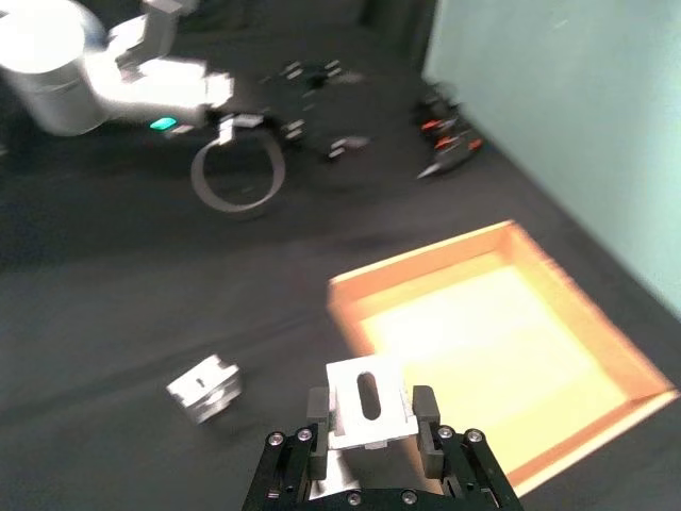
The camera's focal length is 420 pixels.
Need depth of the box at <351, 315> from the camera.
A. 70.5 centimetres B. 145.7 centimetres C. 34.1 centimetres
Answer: C. 34.1 centimetres
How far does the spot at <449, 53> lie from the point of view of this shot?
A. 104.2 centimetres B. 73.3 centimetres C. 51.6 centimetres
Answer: A. 104.2 centimetres
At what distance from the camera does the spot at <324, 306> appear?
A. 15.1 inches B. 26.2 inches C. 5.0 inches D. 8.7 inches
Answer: A. 15.1 inches
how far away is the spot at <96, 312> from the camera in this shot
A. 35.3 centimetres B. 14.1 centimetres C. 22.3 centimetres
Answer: A. 35.3 centimetres
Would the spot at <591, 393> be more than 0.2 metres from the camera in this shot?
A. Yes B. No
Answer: A. Yes
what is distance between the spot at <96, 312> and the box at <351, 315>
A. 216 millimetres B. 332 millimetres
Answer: A. 216 millimetres
